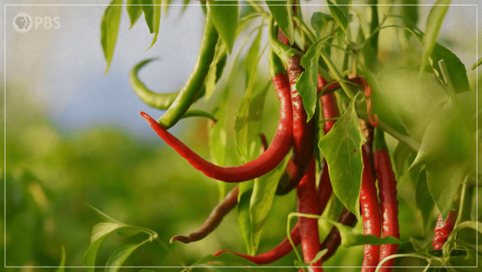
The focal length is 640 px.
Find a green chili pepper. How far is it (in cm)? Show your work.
Position in the image: (193, 77)
Endpoints: (167, 128), (208, 10)
Size in pixels = sqrt((208 - 167)^2 + (128 - 10)^2) = 125 px
True size: about 9.7 cm
Depth = focal length * true size / size in pixels = 640 * 9.7 / 125 = 49.7 cm
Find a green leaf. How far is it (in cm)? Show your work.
Position in the image: (345, 158)
Endpoints: (352, 99), (358, 220)
Size in pixels = sqrt((358 - 352)^2 + (220 - 99)^2) = 121 px
True size: about 8.7 cm
Depth = focal length * true size / size in pixels = 640 * 8.7 / 121 = 46.0 cm
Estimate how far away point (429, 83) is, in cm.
52.1
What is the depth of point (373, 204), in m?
0.513
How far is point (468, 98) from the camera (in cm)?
47.8
